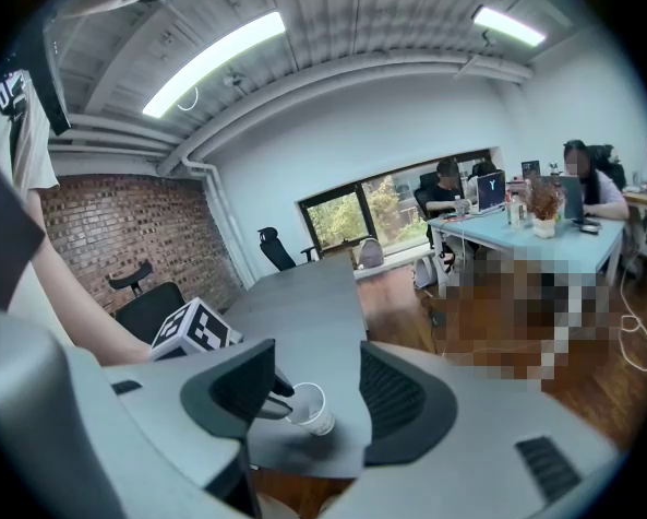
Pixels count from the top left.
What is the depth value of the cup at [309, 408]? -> That's 0.8 feet.
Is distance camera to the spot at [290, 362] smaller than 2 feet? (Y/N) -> Y
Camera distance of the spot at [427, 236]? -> 5.6 feet.
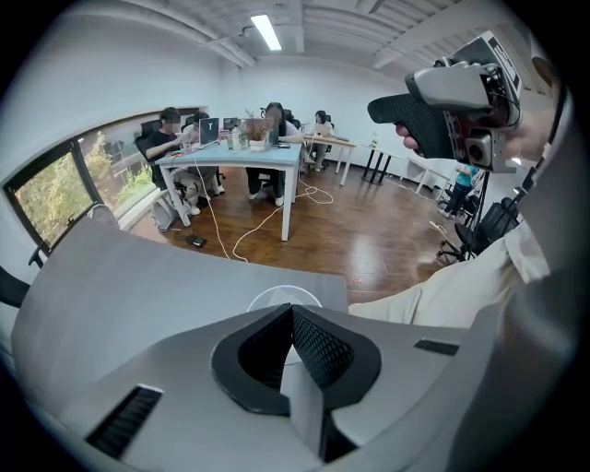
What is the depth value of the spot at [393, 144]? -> That's 9.9 feet.
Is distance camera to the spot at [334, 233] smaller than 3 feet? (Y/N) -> N
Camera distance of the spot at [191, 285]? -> 0.7 feet.
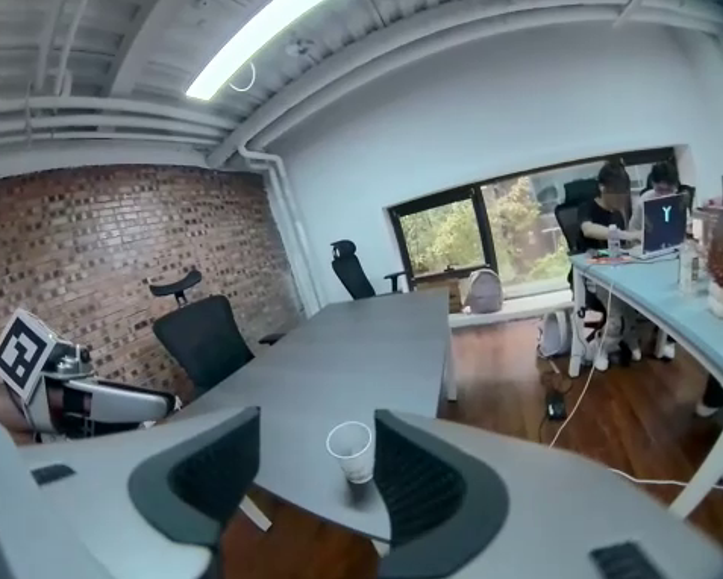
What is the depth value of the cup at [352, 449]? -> That's 1.1 feet.
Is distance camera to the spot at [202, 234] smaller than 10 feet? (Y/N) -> Y
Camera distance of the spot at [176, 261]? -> 4.9 feet.
